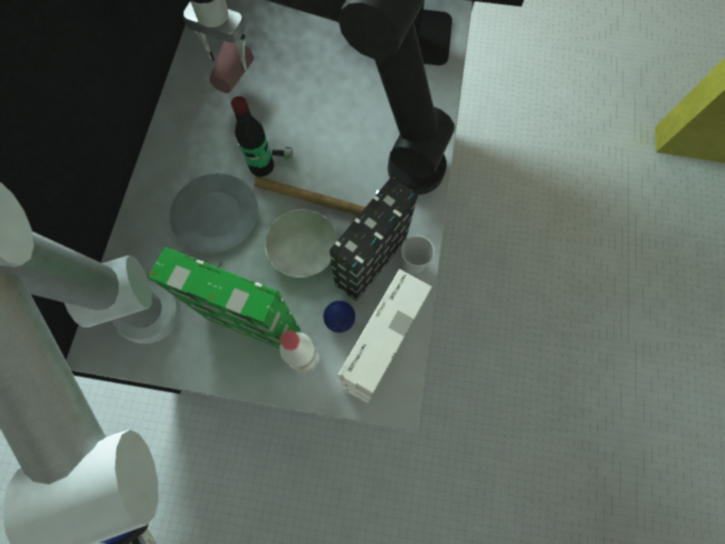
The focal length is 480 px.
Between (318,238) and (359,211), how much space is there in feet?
0.355

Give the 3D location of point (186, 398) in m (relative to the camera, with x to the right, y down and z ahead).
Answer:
(-0.600, 0.430, 1.634)

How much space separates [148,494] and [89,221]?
0.663 metres

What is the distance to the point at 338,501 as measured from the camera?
1.542 m

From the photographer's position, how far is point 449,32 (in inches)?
48.91

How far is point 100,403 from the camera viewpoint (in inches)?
64.01

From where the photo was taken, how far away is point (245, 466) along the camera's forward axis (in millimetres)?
1571

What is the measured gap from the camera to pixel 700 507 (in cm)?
155.1

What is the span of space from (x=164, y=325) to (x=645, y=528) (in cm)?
158.5

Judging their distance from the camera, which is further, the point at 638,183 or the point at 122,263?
the point at 638,183

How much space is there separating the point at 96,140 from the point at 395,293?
2.296ft

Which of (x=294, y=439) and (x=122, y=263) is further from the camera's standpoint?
(x=294, y=439)

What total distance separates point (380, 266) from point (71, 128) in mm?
639

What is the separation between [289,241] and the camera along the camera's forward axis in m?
1.067

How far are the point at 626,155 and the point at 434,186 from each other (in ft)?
4.181

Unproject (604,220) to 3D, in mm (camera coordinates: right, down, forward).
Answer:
(936, -198, 1854)

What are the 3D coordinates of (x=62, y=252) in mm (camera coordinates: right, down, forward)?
(-405, -26, 647)

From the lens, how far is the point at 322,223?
3.478 feet

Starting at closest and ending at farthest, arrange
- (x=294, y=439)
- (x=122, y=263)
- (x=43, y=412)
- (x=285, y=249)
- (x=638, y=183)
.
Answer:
(x=43, y=412), (x=122, y=263), (x=285, y=249), (x=294, y=439), (x=638, y=183)

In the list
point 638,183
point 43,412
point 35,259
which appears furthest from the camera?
point 638,183

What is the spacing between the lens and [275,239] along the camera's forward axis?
3.458 ft

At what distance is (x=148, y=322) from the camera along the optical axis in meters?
0.958

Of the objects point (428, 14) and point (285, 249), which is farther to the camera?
point (428, 14)
